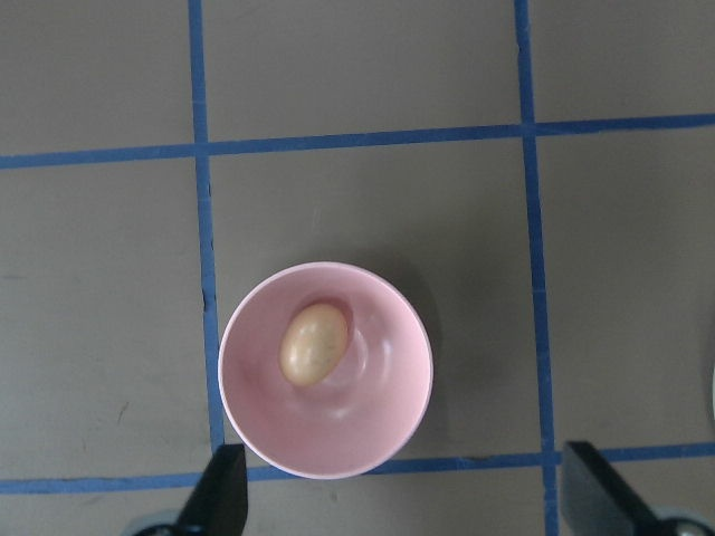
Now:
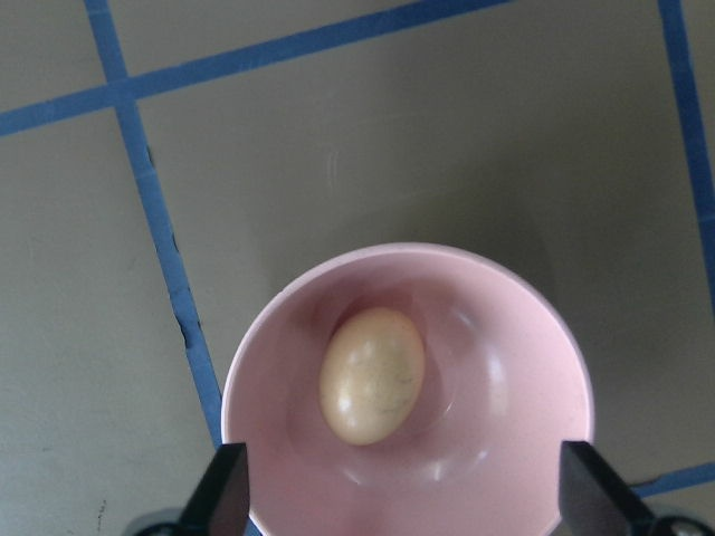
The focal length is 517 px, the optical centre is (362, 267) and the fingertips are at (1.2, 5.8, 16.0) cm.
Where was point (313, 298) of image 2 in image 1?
[287, 289]
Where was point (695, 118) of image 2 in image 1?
[538, 229]
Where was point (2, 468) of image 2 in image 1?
[66, 367]
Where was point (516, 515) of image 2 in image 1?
[378, 442]
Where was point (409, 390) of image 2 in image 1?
[332, 353]
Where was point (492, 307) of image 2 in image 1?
[392, 317]
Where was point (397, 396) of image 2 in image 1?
[324, 355]
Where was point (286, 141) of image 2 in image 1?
[292, 196]
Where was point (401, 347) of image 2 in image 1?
[333, 328]
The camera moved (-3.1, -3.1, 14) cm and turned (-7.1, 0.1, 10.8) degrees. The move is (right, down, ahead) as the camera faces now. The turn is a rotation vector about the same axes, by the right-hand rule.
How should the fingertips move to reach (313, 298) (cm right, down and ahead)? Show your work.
Same point in image 1: (287, 289)
Lens distortion: small
Corrected for the turn = (287, 289) rotated by (7.1, -0.1, -10.8) degrees = (285, 239)
Disparity in y = 239 − 298 = -59 px
Pixels from centre = 239 − 267 = -28 px
Depth = (focal length × move down − pixels from centre × move ahead) ÷ disparity = (517 × (-3.1) − (-28) × 14) ÷ (-59) = (-1602.7 − (-392)) ÷ (-59) = -1210.7 ÷ (-59) = 20.5 cm
Right of the camera = (x − centre x) × depth ÷ focal length = (313 − 362) × 20.5 ÷ 517 = -1.9 cm
Down from the camera = (y − centre y) × depth ÷ focal length = (298 − 267) × 20.5 ÷ 517 = 1.2 cm
Offset = (right, down, depth) − fingertips = (-1.9, 1.2, 20.5) − (1.2, 5.8, 16.0) = (-3.1, -4.6, 4.5) cm
Between the fingers? no
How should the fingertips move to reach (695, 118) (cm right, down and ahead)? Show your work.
Same point in image 1: (538, 229)
Lens distortion: small
Corrected for the turn = (538, 229) rotated by (7.1, -0.1, -10.8) degrees = (524, 131)
Disparity in x = 524 − 695 = -171 px
Pixels from centre = 524 − 362 = 162 px
Depth = (focal length × move right − pixels from centre × move ahead) ÷ disparity = (517 × (-3.1) − 162 × 14) ÷ (-171) = (-1602.7 − 2268) ÷ (-171) = -3870.7 ÷ (-171) = 22.6 cm
Right of the camera = (x − centre x) × depth ÷ focal length = (695 − 362) × 22.6 ÷ 517 = 14.6 cm
Down from the camera = (y − centre y) × depth ÷ focal length = (118 − 267) × 22.6 ÷ 517 = -6.5 cm
Offset = (right, down, depth) − fingertips = (14.6, -6.5, 22.6) − (1.2, 5.8, 16.0) = (13.4, -12.3, 6.6) cm
Between the fingers? no
